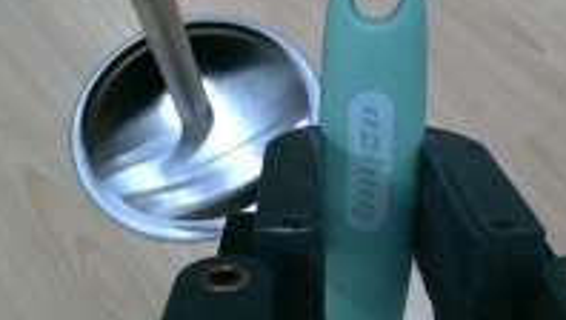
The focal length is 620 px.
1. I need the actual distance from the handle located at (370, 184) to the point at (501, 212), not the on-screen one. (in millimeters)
28 mm
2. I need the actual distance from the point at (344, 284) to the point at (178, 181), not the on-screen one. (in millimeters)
241 mm
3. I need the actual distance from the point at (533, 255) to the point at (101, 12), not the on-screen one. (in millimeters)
378 mm
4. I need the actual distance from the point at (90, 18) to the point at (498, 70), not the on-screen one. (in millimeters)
258 mm
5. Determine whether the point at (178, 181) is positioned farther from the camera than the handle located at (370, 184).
yes
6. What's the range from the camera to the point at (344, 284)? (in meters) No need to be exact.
0.12 m
